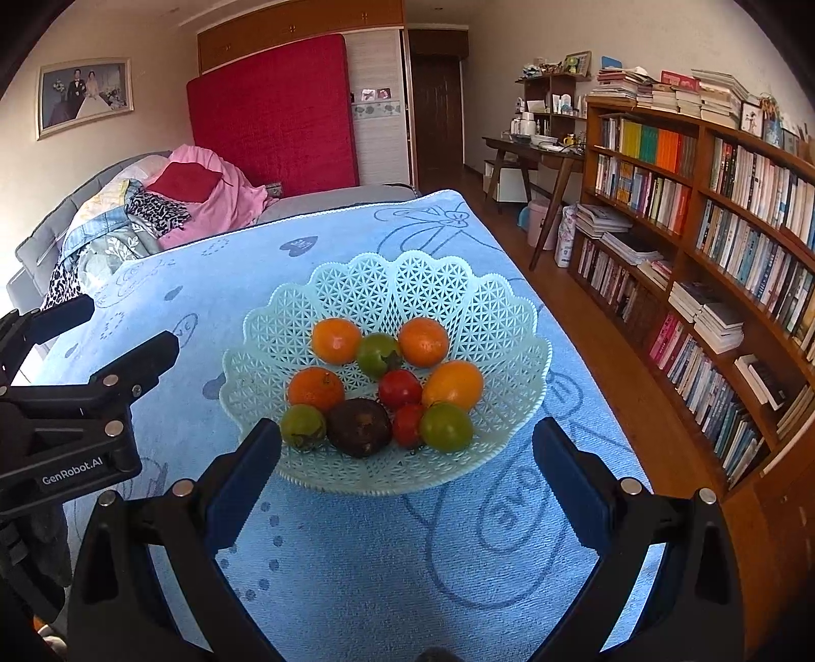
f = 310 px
Going by the photo, to move the dark brown fruit located at [357, 421] to where the pale lattice plastic basket located at [490, 325] is, would you go right or left? Answer in JSON.
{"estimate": "right"}

is the dark brown fruit located at [357, 421] down or up from the blue towel located at [473, 566] in the frame
Answer in JSON.
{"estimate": "up"}

Toward the green tomato located at [445, 428], does the blue towel located at [473, 566] need to move up or down in the image? Answer in JSON.
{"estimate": "up"}

